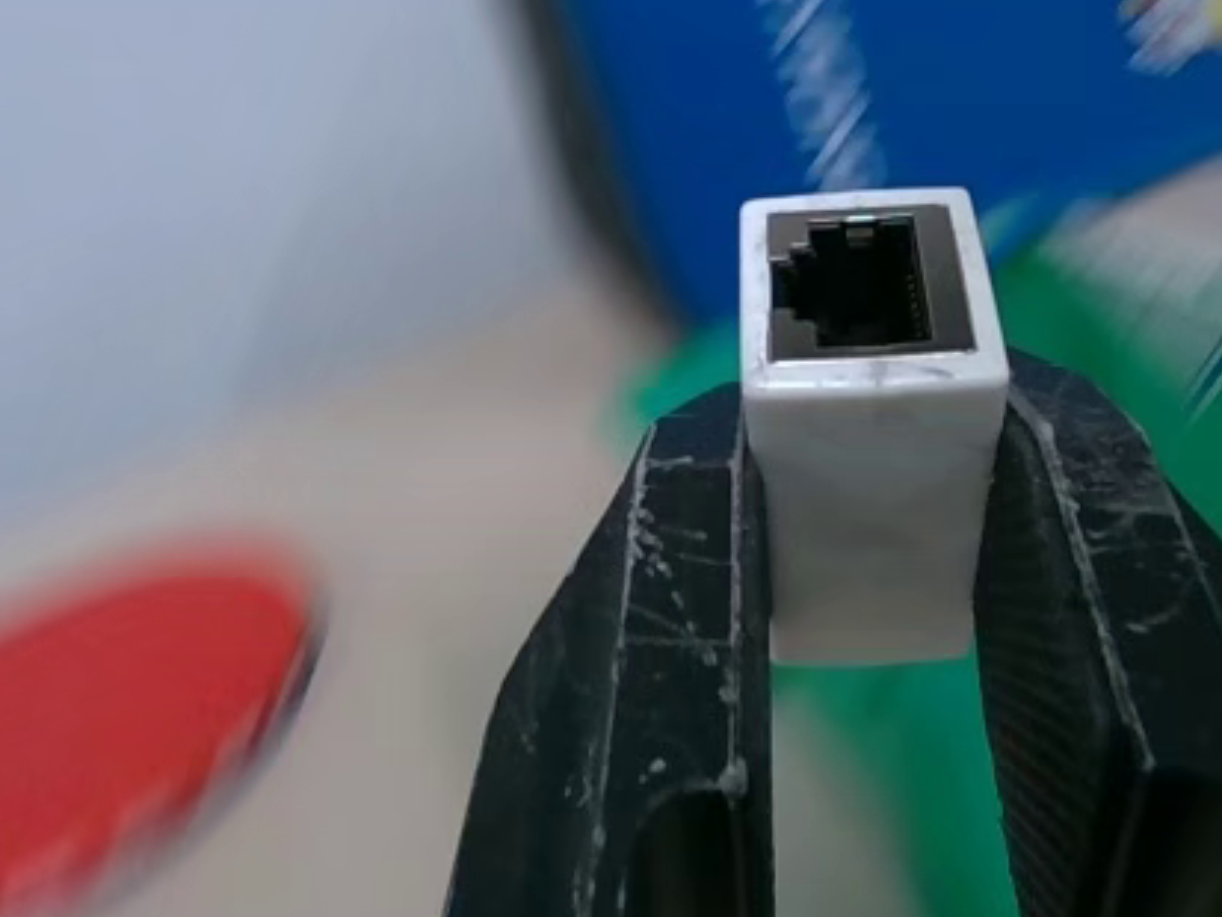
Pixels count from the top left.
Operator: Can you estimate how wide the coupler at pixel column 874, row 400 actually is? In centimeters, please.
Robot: 1.7 centimeters
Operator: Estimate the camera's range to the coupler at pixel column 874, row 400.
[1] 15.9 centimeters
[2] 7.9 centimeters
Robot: 2
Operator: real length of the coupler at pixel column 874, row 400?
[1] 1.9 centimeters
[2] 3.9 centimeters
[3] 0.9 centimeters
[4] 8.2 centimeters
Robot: 2
